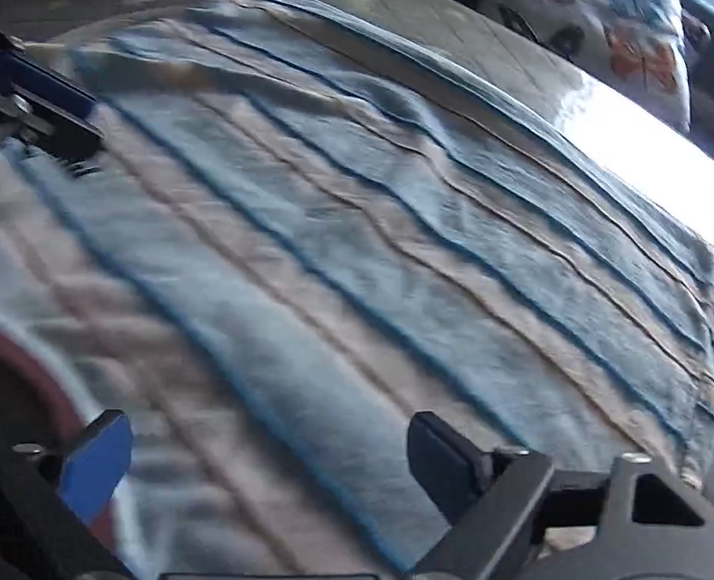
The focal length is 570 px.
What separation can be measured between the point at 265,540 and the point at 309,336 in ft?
0.26

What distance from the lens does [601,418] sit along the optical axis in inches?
8.80

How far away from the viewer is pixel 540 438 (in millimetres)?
206

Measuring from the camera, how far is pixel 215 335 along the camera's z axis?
0.19 m

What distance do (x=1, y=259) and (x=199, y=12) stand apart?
0.837ft

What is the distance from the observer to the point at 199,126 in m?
0.27

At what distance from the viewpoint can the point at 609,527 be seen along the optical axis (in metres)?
0.07

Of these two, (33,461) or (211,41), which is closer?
(33,461)

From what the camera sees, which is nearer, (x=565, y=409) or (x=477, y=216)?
(x=565, y=409)

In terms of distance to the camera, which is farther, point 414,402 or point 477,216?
point 477,216

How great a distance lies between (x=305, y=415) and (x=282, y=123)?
173 mm

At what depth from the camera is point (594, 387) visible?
0.23 meters

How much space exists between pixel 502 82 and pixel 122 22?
0.961 feet

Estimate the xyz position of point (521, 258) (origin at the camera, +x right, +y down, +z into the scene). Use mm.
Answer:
(84, -16, 278)

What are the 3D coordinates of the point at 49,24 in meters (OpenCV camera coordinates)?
(-0.195, -0.176, 0.301)

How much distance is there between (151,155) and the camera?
24.7 cm

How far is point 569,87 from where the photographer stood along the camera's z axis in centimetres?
47.8

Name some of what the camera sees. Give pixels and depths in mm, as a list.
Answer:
- striped garment (345,244): 246 mm
